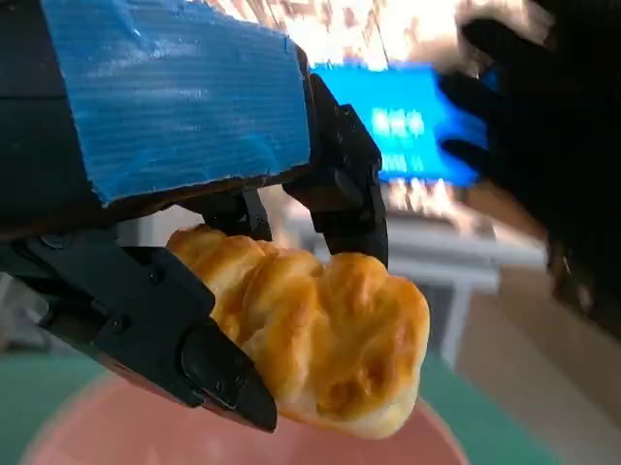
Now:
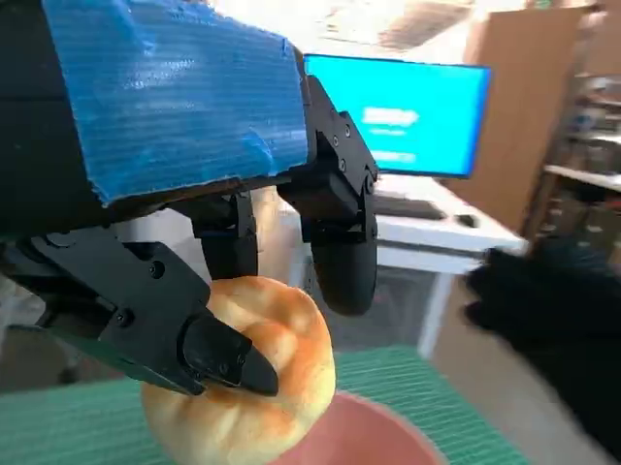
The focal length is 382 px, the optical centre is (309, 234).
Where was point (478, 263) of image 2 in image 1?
[498, 273]
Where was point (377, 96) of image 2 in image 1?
[386, 101]
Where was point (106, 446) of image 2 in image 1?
[24, 416]
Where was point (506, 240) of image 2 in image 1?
[528, 249]
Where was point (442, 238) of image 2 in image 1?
[457, 246]
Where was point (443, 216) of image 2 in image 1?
[458, 225]
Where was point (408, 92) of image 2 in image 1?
[418, 97]
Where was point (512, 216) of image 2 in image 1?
hidden
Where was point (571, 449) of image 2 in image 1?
out of view
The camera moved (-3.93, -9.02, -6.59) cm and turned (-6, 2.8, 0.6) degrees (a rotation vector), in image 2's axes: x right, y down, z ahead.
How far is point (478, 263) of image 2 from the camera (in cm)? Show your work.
In image 1: (498, 273)
Lens distortion: small
With the camera's turn undone = (498, 273) rotated by (6, -2.8, -0.6) degrees = (475, 231)
Shift in y = 231 - 263 = -32 px
Pixels from centre = 231 - 234 = -3 px
Depth = (focal length · move down - pixels from centre · move ahead) / shift = (382 · (-9.02) - (-3) · (-6.59)) / (-32) = (-3445.64 - 19.77) / (-32) = -3465.41 / (-32) = 108.3 cm
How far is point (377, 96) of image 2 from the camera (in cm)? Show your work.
In image 1: (386, 101)
Lens distortion: small
With the camera's turn undone = (386, 101) rotated by (6, -2.8, -0.6) degrees = (368, 55)
Shift in y = 55 - 96 = -41 px
Pixels from centre = 55 - 234 = -179 px
Depth = (focal length · move down - pixels from centre · move ahead) / shift = (382 · (-9.02) - (-179) · (-6.59)) / (-41) = (-3445.64 - 1179.61) / (-41) = -4625.25 / (-41) = 112.8 cm
